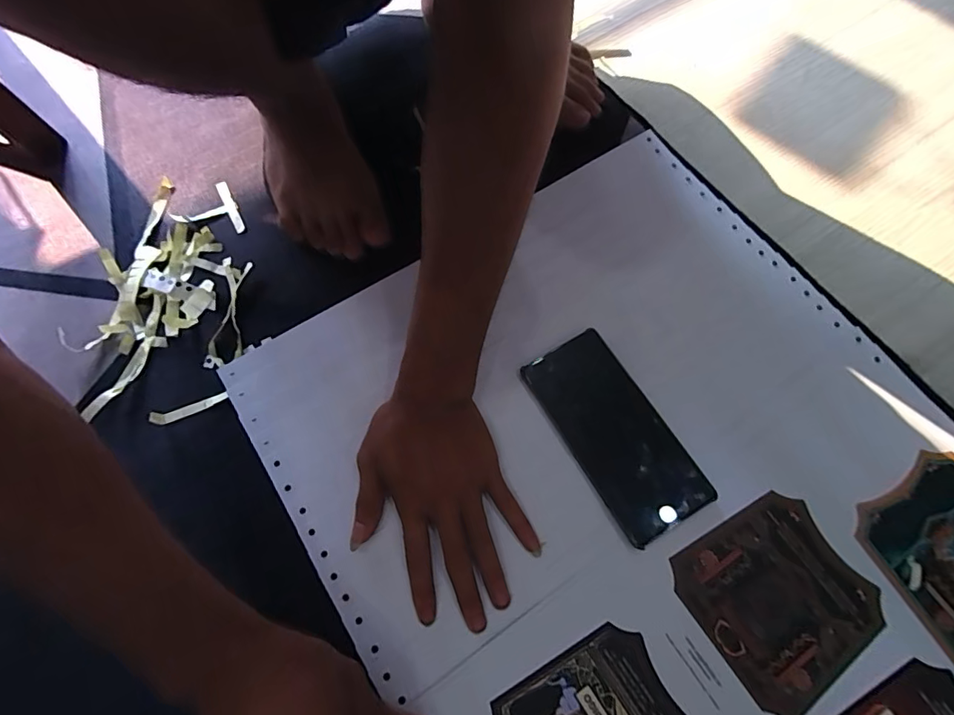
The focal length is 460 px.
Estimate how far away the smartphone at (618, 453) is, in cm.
37.7
